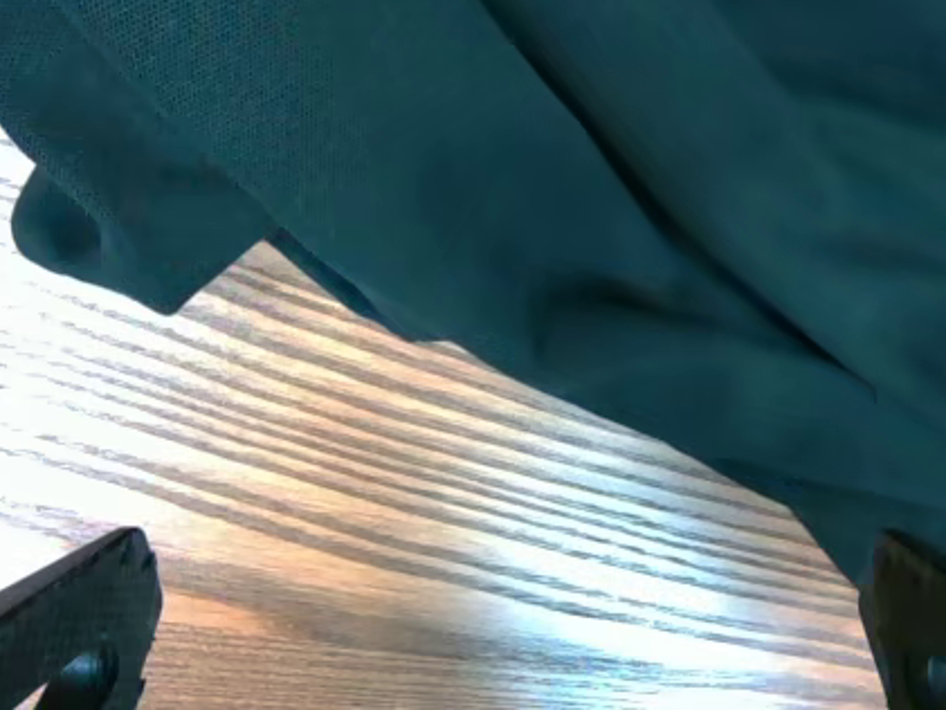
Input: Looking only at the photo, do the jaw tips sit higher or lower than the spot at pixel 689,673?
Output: Higher.
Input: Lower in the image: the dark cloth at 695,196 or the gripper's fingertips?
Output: The gripper's fingertips.
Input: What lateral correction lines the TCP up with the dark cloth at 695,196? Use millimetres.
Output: Right by 56 mm.
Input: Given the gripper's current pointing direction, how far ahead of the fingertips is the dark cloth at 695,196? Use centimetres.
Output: ~14.6 cm.
